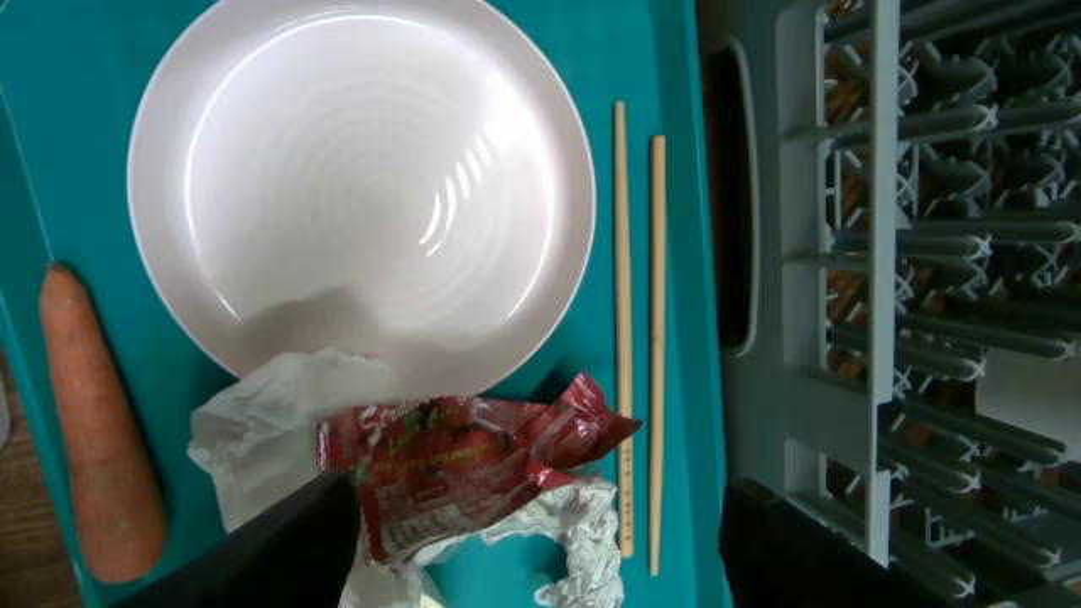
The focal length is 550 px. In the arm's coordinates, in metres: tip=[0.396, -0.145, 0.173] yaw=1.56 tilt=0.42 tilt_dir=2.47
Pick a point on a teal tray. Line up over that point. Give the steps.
Teal tray: pixel (80, 48)
Spot straight below the gripper: (445, 331)
Offset right in the picture ≈ -0.138 m
Offset up in the picture ≈ 0.116 m
Picture right, in the arm's axes = (cos(yaw), sin(yaw)) = (cos(1.56), sin(1.56)) = (0.011, 1.000)
Picture up, in the arm's axes = (-sin(yaw), cos(yaw)) = (-1.000, 0.011)
Move = offset right × picture right + offset up × picture up = -0.138 × (0.011, 1.000) + 0.116 × (-1.000, 0.011) = (-0.118, -0.137) m
Target = tip + move = (0.396, -0.145) + (-0.118, -0.137) = (0.278, -0.282) m
Distance to move = √((-0.118)² + (-0.137)²) = 0.181 m
Lined up before the move (within 0.02 m)? 0.181 ≥ 0.02, so no
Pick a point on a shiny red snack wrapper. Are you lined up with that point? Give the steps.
Shiny red snack wrapper: pixel (451, 458)
Spot straight below the gripper: (445, 331)
Offset right in the picture ≈ -0.001 m
Offset up in the picture ≈ -0.050 m
Picture right, in the arm's axes = (cos(yaw), sin(yaw)) = (cos(1.56), sin(1.56)) = (0.011, 1.000)
Picture up, in the arm's axes = (-sin(yaw), cos(yaw)) = (-1.000, 0.011)
Move = offset right × picture right + offset up × picture up = -0.001 × (0.011, 1.000) + (-0.050) × (-1.000, 0.011) = (0.050, -0.002) m
Target = tip + move = (0.396, -0.145) + (0.050, -0.002) = (0.446, -0.147) m
Distance to move = √(0.050² + (-0.002)²) = 0.050 m
Lined up (within 0.02 m)? 0.050 ≥ 0.02, so no
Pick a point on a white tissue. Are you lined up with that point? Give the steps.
White tissue: pixel (254, 424)
Spot straight below the gripper: (445, 331)
Offset right in the picture ≈ -0.080 m
Offset up in the picture ≈ -0.032 m
Picture right, in the arm's axes = (cos(yaw), sin(yaw)) = (cos(1.56), sin(1.56)) = (0.011, 1.000)
Picture up, in the arm's axes = (-sin(yaw), cos(yaw)) = (-1.000, 0.011)
Move = offset right × picture right + offset up × picture up = -0.080 × (0.011, 1.000) + (-0.032) × (-1.000, 0.011) = (0.031, -0.080) m
Target = tip + move = (0.396, -0.145) + (0.031, -0.080) = (0.427, -0.225) m
Distance to move = √(0.031² + (-0.080)²) = 0.086 m
Lined up (within 0.02 m)? 0.086 ≥ 0.02, so no
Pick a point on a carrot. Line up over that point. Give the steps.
Carrot: pixel (119, 505)
Spot straight below the gripper: (445, 331)
Offset right in the picture ≈ -0.130 m
Offset up in the picture ≈ -0.062 m
Picture right, in the arm's axes = (cos(yaw), sin(yaw)) = (cos(1.56), sin(1.56)) = (0.011, 1.000)
Picture up, in the arm's axes = (-sin(yaw), cos(yaw)) = (-1.000, 0.011)
Move = offset right × picture right + offset up × picture up = -0.130 × (0.011, 1.000) + (-0.062) × (-1.000, 0.011) = (0.061, -0.131) m
Target = tip + move = (0.396, -0.145) + (0.061, -0.131) = (0.457, -0.276) m
Distance to move = √(0.061² + (-0.131)²) = 0.145 m
Lined up before the move (within 0.02 m)? 0.145 ≥ 0.02, so no
